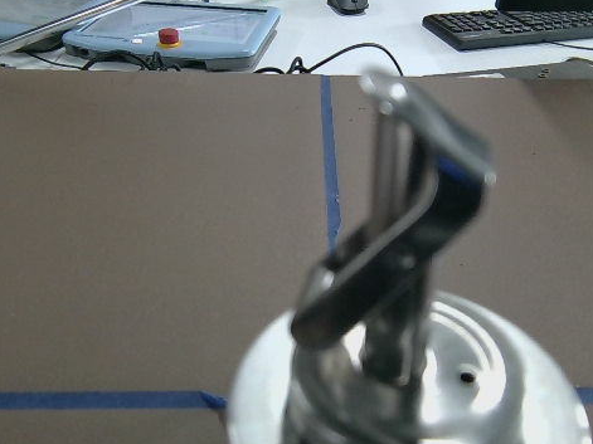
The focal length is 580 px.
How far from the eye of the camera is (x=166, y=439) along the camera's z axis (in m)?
0.272

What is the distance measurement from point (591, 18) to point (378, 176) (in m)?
1.089

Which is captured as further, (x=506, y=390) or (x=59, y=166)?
(x=59, y=166)

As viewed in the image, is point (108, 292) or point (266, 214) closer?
point (108, 292)

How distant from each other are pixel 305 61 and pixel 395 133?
80.2 cm

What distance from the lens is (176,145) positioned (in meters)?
0.488

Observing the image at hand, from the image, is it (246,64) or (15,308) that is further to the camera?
(246,64)

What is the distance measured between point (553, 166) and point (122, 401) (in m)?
0.371

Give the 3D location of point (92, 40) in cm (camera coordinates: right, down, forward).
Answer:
(-30.1, -26.8, 87.4)

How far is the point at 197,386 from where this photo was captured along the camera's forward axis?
11.62 inches

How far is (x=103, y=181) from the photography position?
44.3 cm

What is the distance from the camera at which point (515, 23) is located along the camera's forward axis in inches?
39.75

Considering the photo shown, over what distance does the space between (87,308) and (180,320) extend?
0.055 metres

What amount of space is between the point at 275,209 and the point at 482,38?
0.692 m

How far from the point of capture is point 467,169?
13.1 cm

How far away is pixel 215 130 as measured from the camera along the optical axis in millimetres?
511

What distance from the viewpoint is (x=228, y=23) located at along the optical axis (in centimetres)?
94.7

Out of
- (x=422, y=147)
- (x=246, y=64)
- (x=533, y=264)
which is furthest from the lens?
(x=246, y=64)

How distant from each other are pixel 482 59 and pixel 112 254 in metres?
0.742

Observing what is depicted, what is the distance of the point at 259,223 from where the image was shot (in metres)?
0.405

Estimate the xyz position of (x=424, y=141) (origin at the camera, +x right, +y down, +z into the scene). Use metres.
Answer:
(0.029, -0.018, 0.132)

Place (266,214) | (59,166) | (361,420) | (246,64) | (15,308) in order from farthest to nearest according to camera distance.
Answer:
(246,64) → (59,166) → (266,214) → (15,308) → (361,420)

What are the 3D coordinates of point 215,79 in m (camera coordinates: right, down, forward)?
(-0.082, -0.145, 0.596)
